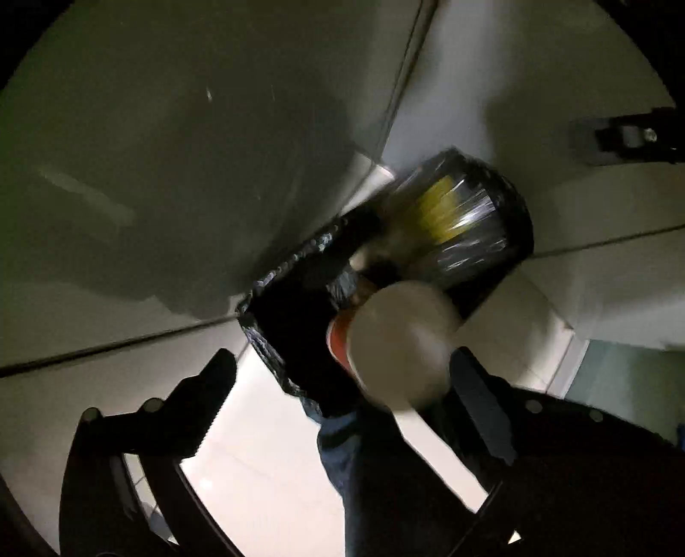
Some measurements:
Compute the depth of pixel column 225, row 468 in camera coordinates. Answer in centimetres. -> approximately 54.5 cm
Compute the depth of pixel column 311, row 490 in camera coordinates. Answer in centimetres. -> approximately 55.4 cm
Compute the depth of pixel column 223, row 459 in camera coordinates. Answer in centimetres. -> approximately 54.9 cm
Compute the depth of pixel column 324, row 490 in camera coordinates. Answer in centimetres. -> approximately 55.6 cm
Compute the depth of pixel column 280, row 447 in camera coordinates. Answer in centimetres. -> approximately 57.0 cm
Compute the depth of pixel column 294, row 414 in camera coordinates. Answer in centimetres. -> approximately 58.6 cm
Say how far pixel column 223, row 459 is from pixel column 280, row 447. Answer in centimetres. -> approximately 18.0 cm
